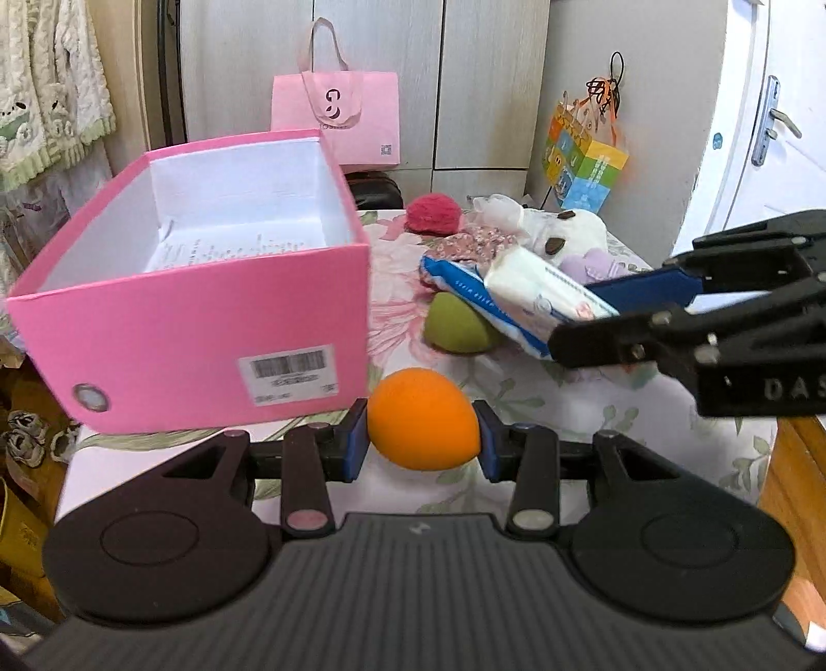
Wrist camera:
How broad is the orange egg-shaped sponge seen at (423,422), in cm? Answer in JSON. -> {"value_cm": 3.8}
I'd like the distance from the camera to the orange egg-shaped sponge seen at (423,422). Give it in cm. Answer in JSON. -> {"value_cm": 12.1}
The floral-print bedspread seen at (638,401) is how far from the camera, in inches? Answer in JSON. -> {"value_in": 9.7}
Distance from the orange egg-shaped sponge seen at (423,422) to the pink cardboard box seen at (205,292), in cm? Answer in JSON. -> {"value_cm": 10.8}
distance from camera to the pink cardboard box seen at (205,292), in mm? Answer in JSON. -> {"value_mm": 150}
